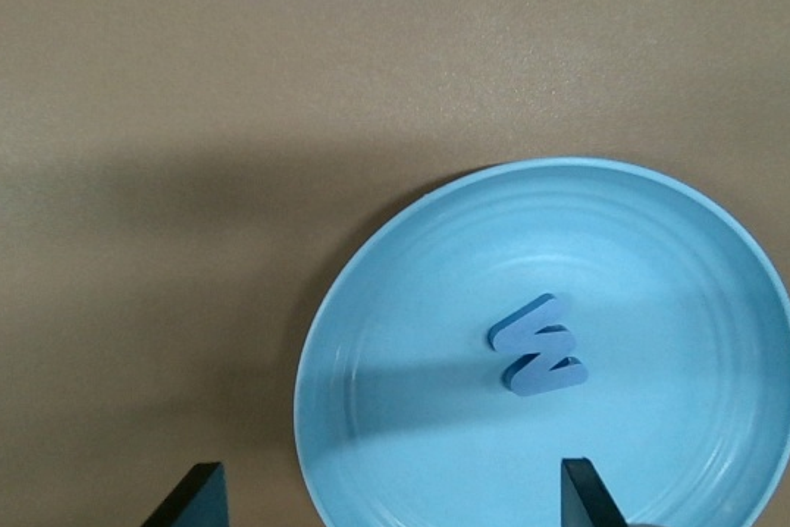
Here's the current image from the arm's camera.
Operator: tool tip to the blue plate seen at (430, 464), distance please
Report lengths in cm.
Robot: The gap is 8.1 cm.
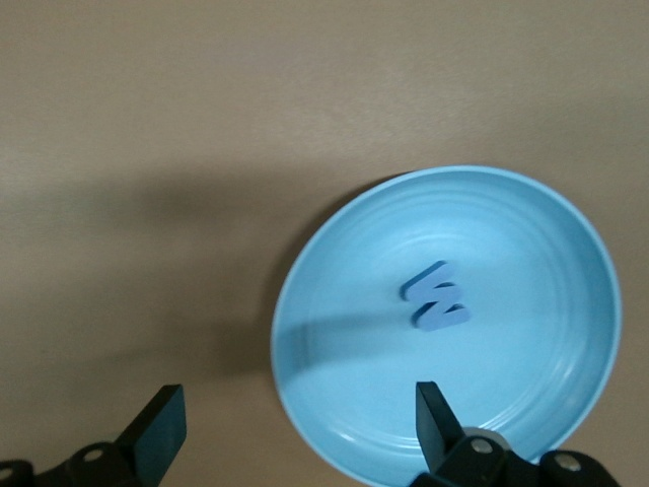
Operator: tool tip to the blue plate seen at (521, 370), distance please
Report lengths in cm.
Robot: The gap is 15.7 cm.
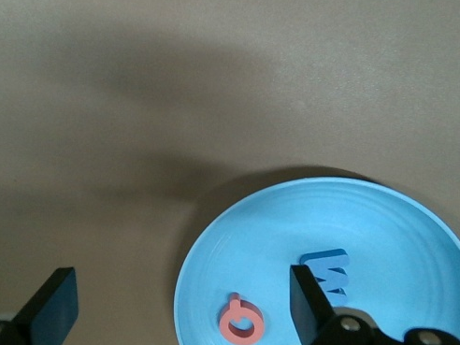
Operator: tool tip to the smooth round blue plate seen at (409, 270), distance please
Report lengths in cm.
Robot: The gap is 17.1 cm.
